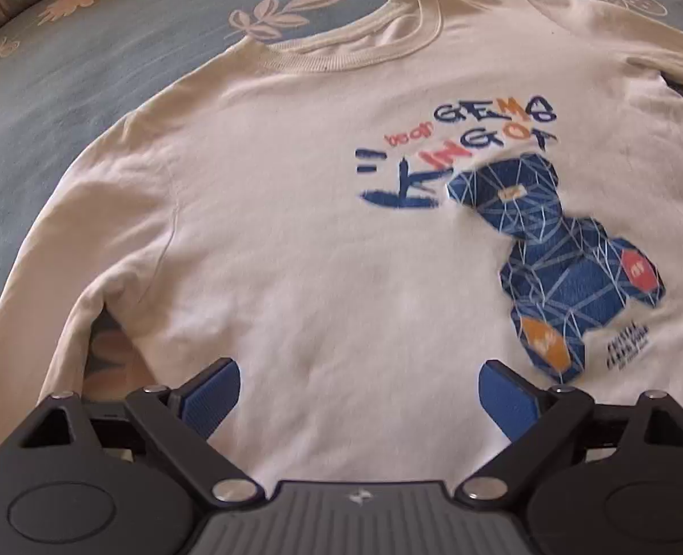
camera depth of point x=595, y=135: 0.237 metres.
point x=141, y=0 camera depth: 0.389 metres.
farther from viewpoint point x=587, y=215 vs point x=360, y=21: Point x=360, y=21.
point x=85, y=466 camera depth: 0.061 metres.
farther item, point x=658, y=126 vs point x=279, y=341: Point x=658, y=126.
